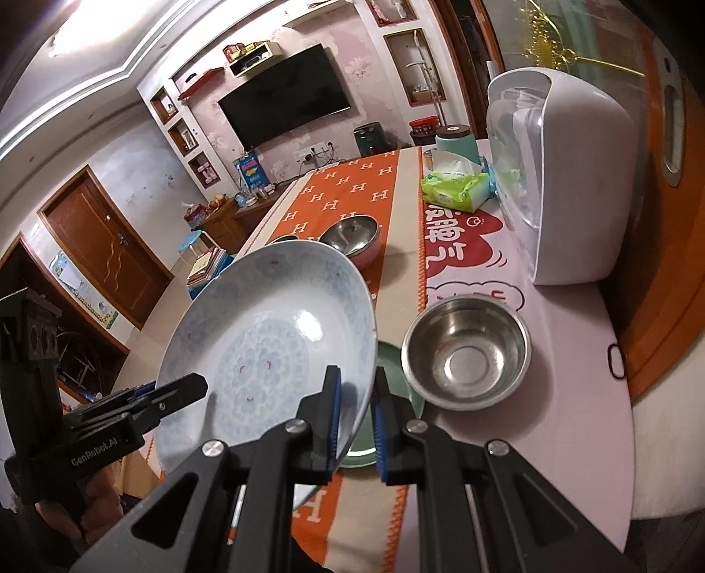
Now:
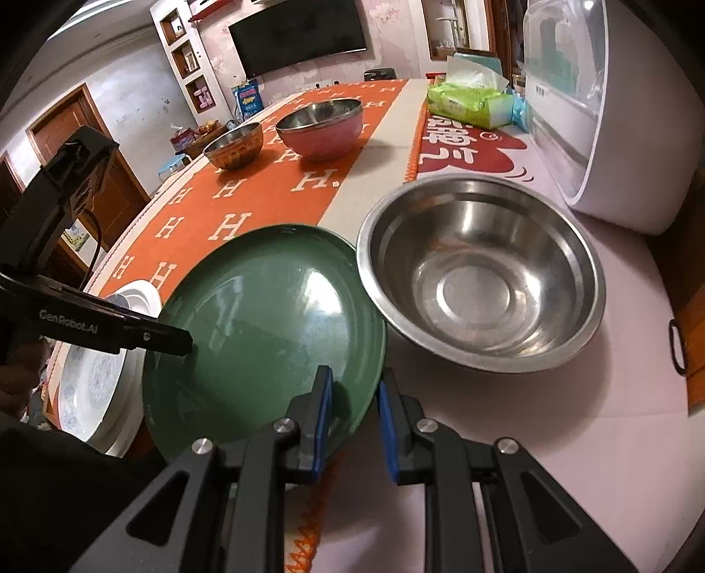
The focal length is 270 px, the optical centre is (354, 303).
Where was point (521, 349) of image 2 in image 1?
[491, 393]
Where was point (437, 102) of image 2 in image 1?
[430, 195]
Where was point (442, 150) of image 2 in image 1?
[440, 250]
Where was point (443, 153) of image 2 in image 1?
[441, 253]
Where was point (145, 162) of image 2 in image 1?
[161, 239]
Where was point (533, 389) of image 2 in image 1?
[502, 410]
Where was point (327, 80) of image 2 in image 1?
[320, 142]
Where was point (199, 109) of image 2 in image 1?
[205, 184]
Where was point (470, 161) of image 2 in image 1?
[461, 257]
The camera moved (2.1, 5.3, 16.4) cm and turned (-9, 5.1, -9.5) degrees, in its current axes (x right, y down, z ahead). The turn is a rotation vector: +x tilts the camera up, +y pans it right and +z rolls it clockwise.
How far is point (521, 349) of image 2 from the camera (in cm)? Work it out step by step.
In image 1: (491, 393)
Lens distortion: too large to triangulate
Depth by eye ≈ 13.4 cm
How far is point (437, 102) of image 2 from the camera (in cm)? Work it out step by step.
In image 1: (430, 195)
Lens distortion: too large to triangulate
Depth by eye ≈ 35.6 cm
